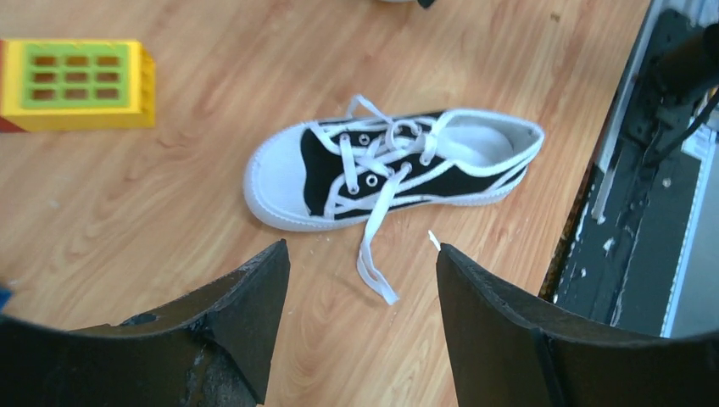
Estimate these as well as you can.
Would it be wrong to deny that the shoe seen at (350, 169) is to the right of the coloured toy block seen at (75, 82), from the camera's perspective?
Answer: yes
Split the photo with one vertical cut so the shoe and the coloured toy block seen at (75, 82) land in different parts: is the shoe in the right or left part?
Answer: right
